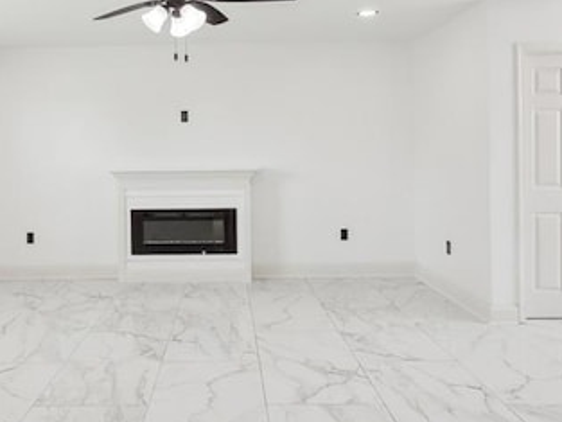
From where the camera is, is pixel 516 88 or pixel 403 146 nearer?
pixel 516 88

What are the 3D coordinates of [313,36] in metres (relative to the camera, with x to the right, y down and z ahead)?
(0.31, -1.74, 4.95)

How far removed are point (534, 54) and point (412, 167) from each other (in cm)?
174

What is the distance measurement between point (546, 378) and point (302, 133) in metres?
3.01

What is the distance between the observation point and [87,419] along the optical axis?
249 centimetres

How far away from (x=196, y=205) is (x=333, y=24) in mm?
2211

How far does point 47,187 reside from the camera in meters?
5.08

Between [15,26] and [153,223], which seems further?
[153,223]

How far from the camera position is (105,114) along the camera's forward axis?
5.07 meters

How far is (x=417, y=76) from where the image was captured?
17.2ft

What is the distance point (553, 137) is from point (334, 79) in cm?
207

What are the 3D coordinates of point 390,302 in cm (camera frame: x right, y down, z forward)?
(91, 76, 467)

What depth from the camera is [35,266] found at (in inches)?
202

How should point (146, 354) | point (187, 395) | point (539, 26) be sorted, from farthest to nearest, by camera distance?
1. point (539, 26)
2. point (146, 354)
3. point (187, 395)

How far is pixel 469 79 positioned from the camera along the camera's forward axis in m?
4.24

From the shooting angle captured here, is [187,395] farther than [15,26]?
No

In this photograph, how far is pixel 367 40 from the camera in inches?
205

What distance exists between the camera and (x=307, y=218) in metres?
5.44

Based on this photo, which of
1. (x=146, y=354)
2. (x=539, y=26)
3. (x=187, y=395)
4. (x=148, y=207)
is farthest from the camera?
(x=148, y=207)

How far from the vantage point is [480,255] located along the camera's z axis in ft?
14.0

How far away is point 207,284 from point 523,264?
8.98 ft

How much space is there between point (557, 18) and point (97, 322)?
4178mm

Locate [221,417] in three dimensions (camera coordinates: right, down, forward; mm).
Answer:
(-306, 989, 2584)
